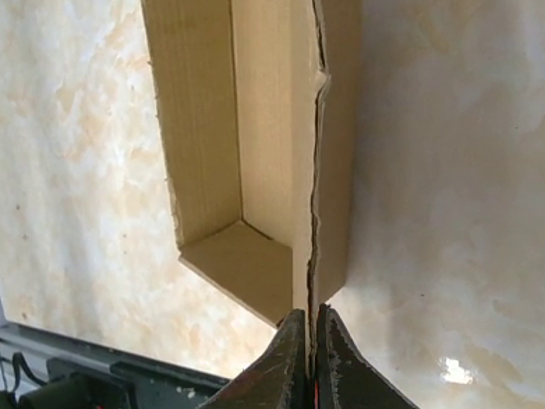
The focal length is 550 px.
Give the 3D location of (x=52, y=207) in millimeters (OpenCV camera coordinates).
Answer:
(-228, 4, 595)

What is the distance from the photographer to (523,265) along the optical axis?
0.229 meters

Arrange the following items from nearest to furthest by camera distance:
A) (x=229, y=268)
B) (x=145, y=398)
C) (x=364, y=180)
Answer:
1. (x=364, y=180)
2. (x=229, y=268)
3. (x=145, y=398)

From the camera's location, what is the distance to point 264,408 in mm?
80

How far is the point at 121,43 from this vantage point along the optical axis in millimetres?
442

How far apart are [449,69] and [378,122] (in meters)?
0.046

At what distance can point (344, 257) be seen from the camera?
0.297 meters

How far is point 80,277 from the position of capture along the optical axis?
0.578 m

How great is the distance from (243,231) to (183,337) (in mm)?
145

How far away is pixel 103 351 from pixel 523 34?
49.8 centimetres

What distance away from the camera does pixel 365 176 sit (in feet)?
0.939

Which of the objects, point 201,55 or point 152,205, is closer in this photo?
point 201,55

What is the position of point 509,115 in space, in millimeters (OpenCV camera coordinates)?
(100, -38, 225)

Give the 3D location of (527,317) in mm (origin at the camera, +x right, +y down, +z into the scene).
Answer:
(114, 50, 231)

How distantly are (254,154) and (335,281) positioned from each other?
0.090 metres

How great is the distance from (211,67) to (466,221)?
0.156 meters

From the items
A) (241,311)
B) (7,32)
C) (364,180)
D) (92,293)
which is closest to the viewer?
(364,180)

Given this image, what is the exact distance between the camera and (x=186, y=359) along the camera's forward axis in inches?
17.77

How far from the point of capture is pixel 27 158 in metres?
0.622

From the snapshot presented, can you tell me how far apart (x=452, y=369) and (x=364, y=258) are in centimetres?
7.4

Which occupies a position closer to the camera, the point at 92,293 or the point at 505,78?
the point at 505,78

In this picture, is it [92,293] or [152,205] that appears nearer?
[152,205]

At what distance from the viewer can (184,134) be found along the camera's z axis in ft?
1.015
